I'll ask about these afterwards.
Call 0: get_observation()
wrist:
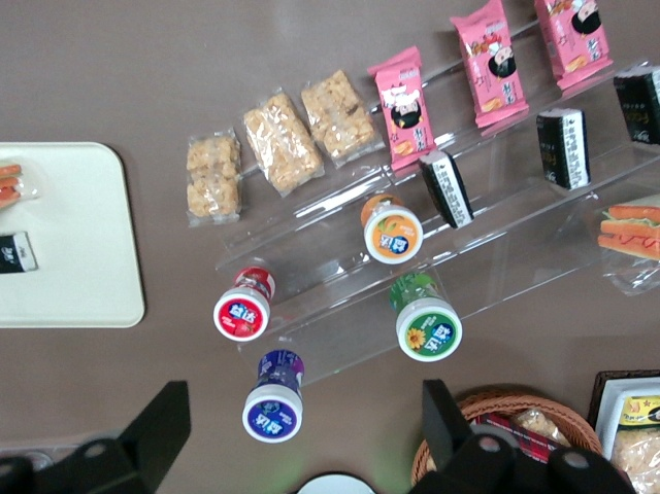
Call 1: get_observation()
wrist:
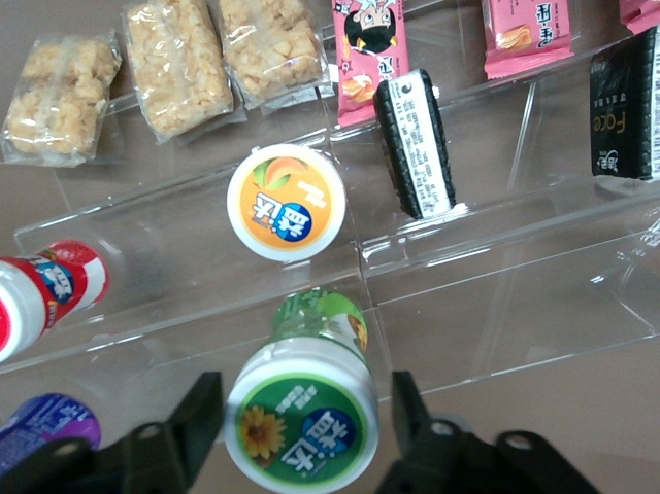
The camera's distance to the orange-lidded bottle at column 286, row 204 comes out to 18.1 cm.
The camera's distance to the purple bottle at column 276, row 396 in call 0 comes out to 35.7 cm.
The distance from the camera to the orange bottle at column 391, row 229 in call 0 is 37.1 cm.
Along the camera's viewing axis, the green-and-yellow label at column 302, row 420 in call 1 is 13.3 cm out.
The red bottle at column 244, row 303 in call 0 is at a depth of 39.4 cm.
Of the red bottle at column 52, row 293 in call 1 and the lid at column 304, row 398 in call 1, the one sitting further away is the red bottle.
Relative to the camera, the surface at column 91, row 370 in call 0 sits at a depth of 61.5 cm.
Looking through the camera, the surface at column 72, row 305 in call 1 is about 24.3 cm away.
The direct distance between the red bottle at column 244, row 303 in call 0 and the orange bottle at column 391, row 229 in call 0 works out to 16.3 cm.
